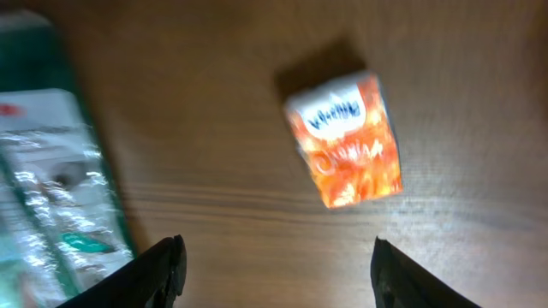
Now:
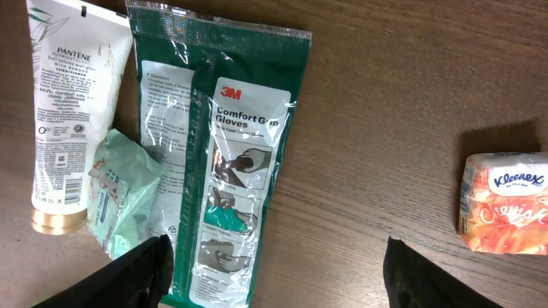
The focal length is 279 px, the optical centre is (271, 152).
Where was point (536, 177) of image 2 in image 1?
[350, 104]
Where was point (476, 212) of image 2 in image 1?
[312, 164]
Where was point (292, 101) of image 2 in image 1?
[77, 99]
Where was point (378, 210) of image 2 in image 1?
[231, 188]
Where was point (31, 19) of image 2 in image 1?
out of view
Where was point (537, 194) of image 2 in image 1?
[362, 124]
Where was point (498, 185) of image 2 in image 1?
[317, 126]
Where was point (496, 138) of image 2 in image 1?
[313, 68]
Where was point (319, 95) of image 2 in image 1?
[107, 81]
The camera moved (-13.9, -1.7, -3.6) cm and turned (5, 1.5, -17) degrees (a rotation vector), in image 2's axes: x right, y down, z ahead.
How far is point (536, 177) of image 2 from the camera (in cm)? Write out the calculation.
Same point in image 1: (350, 104)
Lens distortion: small
Corrected for the turn = (350, 104) rotated by (-5, -1.5, 17) degrees = (349, 152)
Shift in x = 349 - 536 = -187 px
Pixels from centre = 349 - 271 = 78 px
Depth = (focal length * move right - pixels from centre * move ahead) / shift = (279 * (-13.9) - 78 * (-3.6)) / (-187) = (-3878.1 - (-280.8)) / (-187) = -3597.3 / (-187) = 19.2 cm
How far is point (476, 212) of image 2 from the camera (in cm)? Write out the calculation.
Same point in image 1: (312, 164)
Lens distortion: small
Corrected for the turn = (312, 164) rotated by (-5, -1.5, 17) degrees = (296, 199)
Shift in x = 296 - 476 = -180 px
Pixels from centre = 296 - 271 = 25 px
Depth = (focal length * move right - pixels from centre * move ahead) / shift = (279 * (-13.9) - 25 * (-3.6)) / (-180) = (-3878.1 - (-90)) / (-180) = -3788.1 / (-180) = 21.0 cm
